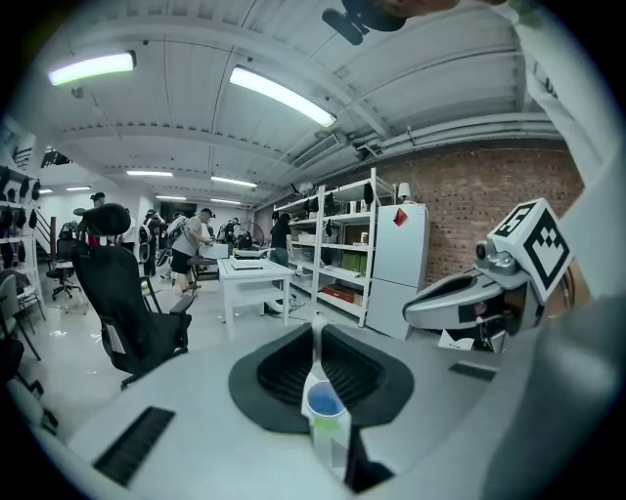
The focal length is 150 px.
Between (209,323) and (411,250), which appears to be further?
(209,323)

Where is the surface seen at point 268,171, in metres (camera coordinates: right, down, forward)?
(-1.192, -2.121, 3.549)

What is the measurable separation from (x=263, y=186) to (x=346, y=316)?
14.870ft

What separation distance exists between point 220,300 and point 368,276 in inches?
92.51

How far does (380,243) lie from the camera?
161.3 centimetres

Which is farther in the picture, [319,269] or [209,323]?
[319,269]

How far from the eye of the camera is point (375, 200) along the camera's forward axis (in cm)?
161.6

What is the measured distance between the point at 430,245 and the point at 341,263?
1.386 metres

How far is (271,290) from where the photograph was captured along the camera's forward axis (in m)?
1.337

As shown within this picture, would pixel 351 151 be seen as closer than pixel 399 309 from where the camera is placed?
No

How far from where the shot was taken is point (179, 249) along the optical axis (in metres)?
1.945

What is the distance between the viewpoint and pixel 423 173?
1652 mm

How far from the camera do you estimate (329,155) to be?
232.1 centimetres

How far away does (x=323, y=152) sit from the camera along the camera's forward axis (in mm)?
2239

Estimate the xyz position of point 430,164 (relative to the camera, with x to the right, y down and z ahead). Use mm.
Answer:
(1634, -1203, 1546)

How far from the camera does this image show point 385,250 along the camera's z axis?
5.106ft

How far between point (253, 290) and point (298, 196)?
3334 mm

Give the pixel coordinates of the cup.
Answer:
(324, 401)
